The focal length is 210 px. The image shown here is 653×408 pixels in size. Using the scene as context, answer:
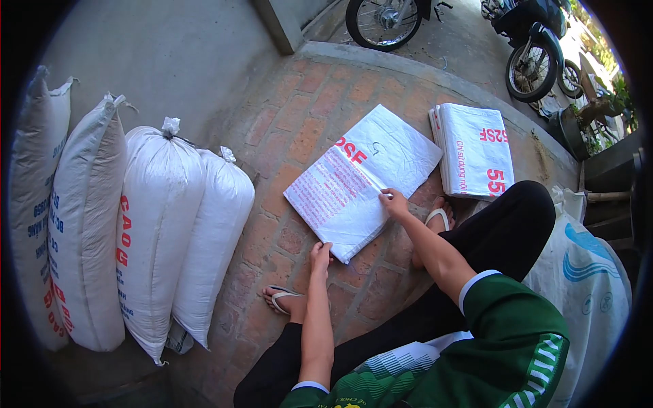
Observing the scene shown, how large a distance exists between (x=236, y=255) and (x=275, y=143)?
1.624 ft

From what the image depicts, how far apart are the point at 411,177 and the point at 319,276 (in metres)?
0.455

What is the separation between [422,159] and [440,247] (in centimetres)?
40.5

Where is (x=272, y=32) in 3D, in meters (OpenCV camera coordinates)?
(-0.285, -0.857, 0.764)

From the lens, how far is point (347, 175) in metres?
0.721

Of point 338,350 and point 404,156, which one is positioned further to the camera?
point 404,156

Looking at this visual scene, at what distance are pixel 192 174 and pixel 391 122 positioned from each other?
70.0 centimetres

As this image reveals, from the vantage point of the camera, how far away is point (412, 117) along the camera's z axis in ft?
2.427

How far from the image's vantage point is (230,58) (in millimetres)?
687

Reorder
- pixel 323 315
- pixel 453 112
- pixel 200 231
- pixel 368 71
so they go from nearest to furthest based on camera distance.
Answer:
pixel 323 315 < pixel 200 231 < pixel 453 112 < pixel 368 71

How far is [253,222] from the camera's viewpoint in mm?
791

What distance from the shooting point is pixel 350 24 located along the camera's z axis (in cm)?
86.6

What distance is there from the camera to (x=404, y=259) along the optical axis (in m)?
0.660

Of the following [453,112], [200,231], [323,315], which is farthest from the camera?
[453,112]

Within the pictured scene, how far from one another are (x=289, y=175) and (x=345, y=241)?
1.099 feet

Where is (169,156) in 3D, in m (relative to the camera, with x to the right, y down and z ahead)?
(-0.360, -0.104, 0.361)

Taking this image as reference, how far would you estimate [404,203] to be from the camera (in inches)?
23.35

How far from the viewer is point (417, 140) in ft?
2.333

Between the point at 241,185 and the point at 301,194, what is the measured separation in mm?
216

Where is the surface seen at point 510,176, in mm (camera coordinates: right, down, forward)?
(618, -88, 507)

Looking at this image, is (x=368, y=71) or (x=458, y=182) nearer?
(x=458, y=182)

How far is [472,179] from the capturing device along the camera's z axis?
1.797 feet
